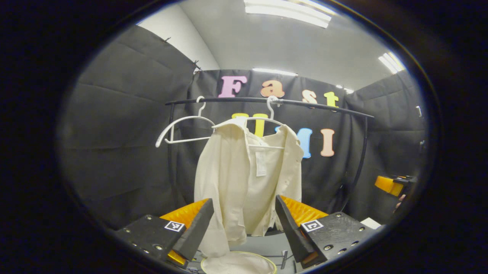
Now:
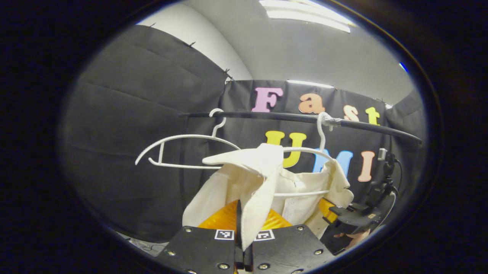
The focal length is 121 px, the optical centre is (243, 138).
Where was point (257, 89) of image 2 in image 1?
[223, 77]
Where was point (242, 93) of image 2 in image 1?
[210, 81]
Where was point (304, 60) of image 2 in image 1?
[270, 50]
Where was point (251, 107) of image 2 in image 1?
[217, 93]
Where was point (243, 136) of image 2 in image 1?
[211, 120]
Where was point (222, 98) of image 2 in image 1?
[190, 87]
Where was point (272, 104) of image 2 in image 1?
[237, 90]
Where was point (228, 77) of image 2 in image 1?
[196, 67]
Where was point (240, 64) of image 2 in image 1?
[208, 56]
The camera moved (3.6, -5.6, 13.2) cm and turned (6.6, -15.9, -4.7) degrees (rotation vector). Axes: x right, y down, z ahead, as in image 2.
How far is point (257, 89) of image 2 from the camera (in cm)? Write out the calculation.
Same point in image 1: (223, 77)
Lens distortion: too large to triangulate
Depth ~ 125.9 cm
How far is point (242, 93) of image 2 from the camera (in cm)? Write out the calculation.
Same point in image 1: (210, 81)
Lens distortion: too large to triangulate
Depth ~ 132.9 cm
